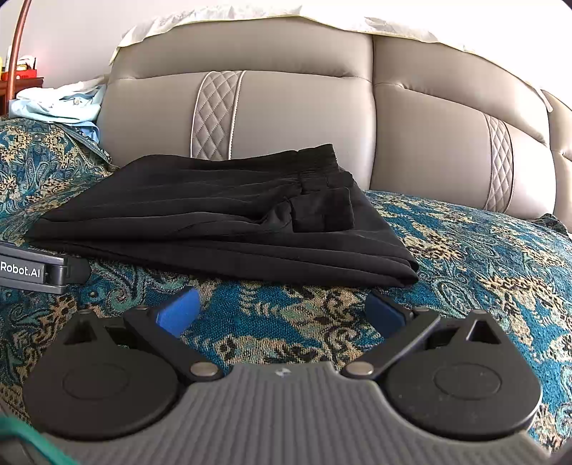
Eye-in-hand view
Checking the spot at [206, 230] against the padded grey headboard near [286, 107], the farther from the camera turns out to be the padded grey headboard near [286, 107].
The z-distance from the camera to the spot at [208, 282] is 7 inches.
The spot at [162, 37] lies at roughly 19 inches from the camera.
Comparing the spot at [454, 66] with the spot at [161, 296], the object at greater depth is the spot at [454, 66].
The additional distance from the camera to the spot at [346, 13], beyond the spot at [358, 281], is 13 inches.
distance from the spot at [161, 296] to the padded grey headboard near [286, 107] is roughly 18 inches
